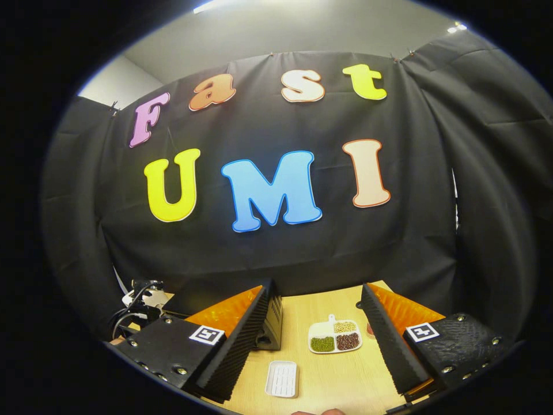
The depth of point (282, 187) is 66.2 centimeters.
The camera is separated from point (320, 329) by 43.8 centimeters.
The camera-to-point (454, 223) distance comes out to 51.3 centimeters.
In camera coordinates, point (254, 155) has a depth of 66.4 centimeters.
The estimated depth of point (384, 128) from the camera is 59.8 centimeters.
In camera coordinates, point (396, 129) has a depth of 58.8 centimeters.
